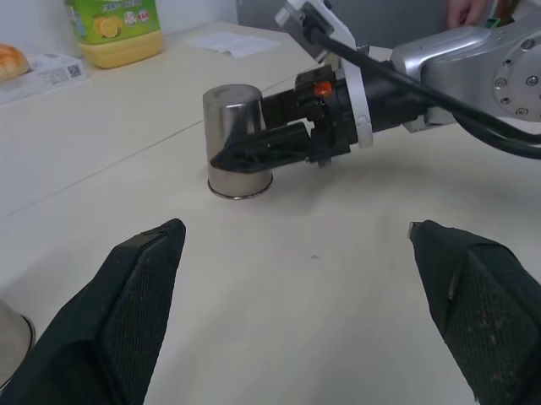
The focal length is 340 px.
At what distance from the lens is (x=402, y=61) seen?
0.679 feet

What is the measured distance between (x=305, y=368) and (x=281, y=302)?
43 mm

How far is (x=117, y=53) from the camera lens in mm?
572

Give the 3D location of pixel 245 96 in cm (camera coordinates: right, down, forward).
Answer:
(-1.8, -7.9, 24.5)

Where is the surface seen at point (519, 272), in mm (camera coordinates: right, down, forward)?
(50, 14, 65)

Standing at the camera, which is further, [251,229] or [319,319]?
[251,229]

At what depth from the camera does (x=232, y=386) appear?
0.16 metres

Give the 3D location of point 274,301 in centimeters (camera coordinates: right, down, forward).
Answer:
(0.2, 5.9, 20.2)

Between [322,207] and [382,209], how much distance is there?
48 millimetres

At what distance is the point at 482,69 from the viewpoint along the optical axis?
19.5 cm

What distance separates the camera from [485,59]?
19.2 cm

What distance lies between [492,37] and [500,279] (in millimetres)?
196

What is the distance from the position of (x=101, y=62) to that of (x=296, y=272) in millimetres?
548

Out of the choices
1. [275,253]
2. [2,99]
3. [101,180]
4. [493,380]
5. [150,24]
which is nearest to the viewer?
[493,380]

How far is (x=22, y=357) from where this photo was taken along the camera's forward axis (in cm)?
17.8

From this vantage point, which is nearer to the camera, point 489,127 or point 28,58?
point 489,127

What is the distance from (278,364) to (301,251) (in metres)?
0.08

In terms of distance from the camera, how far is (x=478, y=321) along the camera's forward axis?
0.07 m

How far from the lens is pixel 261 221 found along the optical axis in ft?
0.86

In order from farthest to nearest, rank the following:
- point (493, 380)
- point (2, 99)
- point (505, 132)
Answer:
point (2, 99)
point (505, 132)
point (493, 380)

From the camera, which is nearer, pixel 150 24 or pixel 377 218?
pixel 377 218

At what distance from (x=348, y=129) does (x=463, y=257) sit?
0.16m

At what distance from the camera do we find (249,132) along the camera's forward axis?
0.25 metres
